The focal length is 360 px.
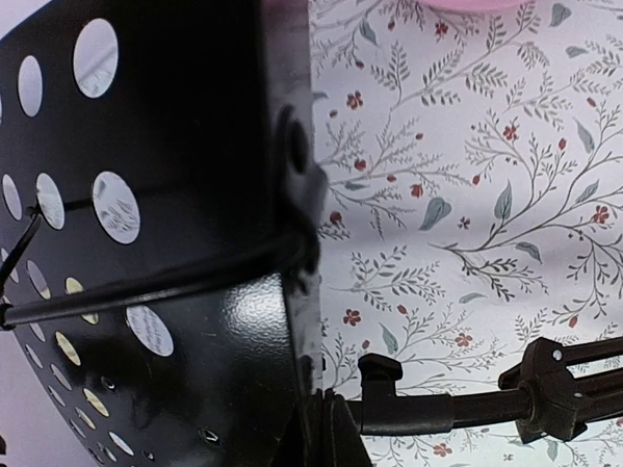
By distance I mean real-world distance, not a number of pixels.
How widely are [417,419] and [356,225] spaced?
7.52 inches

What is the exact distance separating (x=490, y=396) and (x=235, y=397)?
0.135 m

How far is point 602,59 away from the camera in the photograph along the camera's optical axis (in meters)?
0.212

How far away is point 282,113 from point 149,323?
0.082m

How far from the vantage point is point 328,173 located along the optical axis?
324 mm

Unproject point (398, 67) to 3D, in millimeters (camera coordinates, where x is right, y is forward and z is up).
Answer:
(79, 290, 150)

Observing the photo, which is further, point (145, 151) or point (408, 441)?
point (408, 441)

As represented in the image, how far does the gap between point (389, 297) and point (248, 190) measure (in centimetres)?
26.3

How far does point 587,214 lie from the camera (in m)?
0.234

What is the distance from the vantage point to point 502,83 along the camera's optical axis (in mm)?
255

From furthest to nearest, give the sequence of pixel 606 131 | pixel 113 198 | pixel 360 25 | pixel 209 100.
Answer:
pixel 360 25 → pixel 606 131 → pixel 113 198 → pixel 209 100

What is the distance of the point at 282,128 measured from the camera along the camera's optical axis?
0.064 m

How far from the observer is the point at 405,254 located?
0.301 m

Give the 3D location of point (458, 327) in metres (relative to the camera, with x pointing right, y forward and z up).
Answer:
(0.128, 0.285, -0.082)

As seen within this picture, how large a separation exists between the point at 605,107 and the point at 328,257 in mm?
292

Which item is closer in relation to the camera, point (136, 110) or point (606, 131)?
point (136, 110)

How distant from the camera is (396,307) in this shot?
306 millimetres

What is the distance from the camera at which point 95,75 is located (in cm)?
7.4

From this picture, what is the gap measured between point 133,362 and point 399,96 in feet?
0.933

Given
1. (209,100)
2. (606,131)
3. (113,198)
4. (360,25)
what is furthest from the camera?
(360,25)

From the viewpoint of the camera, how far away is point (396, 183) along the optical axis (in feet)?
0.983

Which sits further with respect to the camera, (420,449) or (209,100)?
(420,449)

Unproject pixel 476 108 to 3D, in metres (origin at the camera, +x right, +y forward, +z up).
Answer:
(0.141, 0.266, 0.106)
